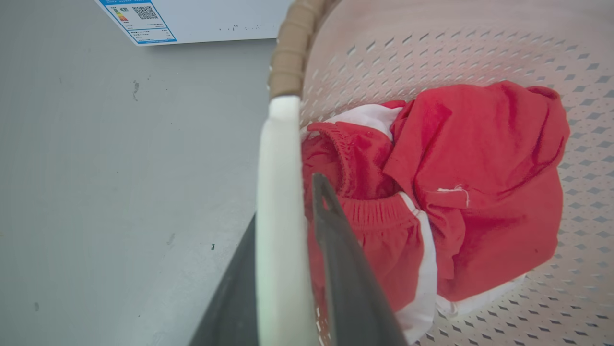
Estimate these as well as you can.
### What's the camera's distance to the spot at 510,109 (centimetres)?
20.2 centimetres

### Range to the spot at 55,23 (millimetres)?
417 millimetres

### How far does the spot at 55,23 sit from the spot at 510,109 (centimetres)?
73.3 centimetres

